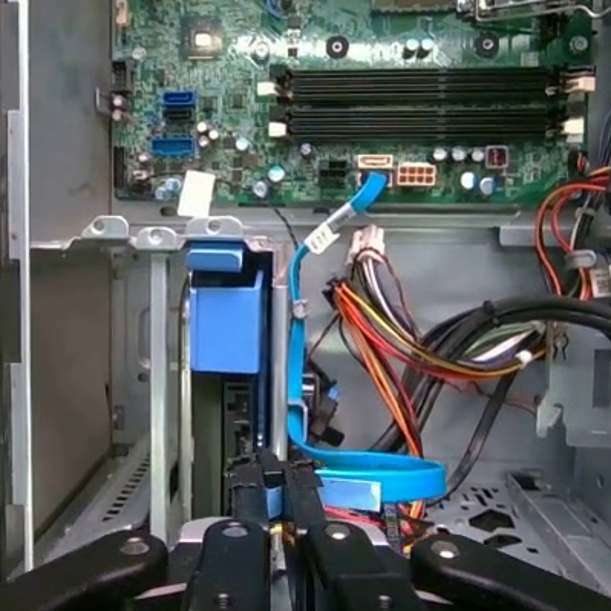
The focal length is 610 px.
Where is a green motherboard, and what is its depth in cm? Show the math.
Location: (299, 52)
Edges: (114, 46), (591, 46)
Size in the image = 591 - 114 = 477 px
Real size ~ 24.9 cm
Distance from the camera = focal length * real size / size in the image = 610 * 24.9 / 477 = 31.8 cm
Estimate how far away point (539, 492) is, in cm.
32.2
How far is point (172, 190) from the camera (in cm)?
32.9
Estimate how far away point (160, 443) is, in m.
0.20
